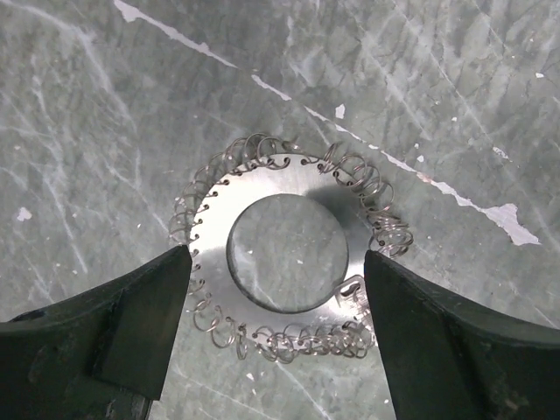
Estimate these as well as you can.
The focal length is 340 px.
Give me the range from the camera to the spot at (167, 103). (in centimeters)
24.2 centimeters.
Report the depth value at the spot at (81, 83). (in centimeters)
25.0 centimeters.
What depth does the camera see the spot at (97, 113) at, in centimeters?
25.2 centimeters.
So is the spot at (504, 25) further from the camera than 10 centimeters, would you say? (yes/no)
Yes.
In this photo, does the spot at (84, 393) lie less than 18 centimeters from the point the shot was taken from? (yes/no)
Yes.
